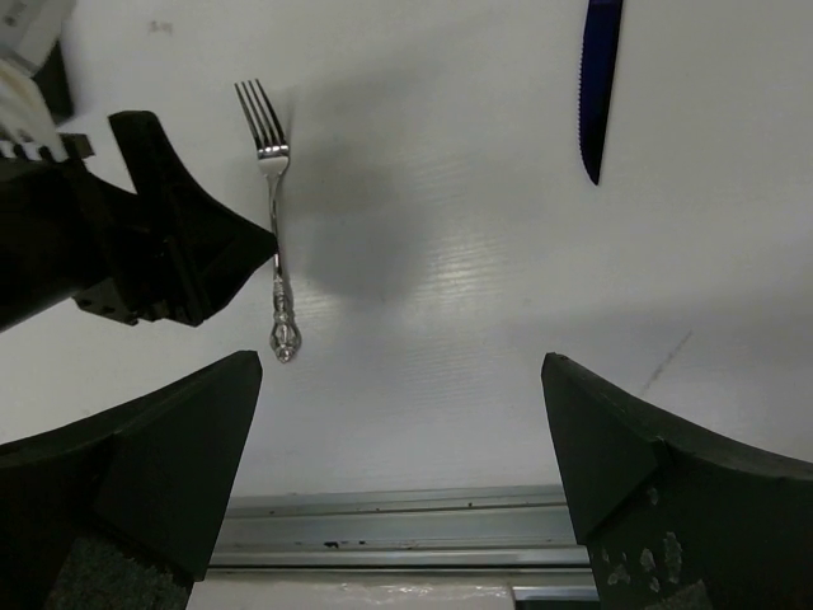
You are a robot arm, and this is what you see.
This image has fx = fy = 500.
fingertip-to-glossy dark serrated knife lateral offset - right by 114 millimeters
required lateral move for the silver fork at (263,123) - left
the silver fork ahead of fingertips along the approach axis - 259 millimeters
end effector approach distance the glossy dark serrated knife - 233 millimeters
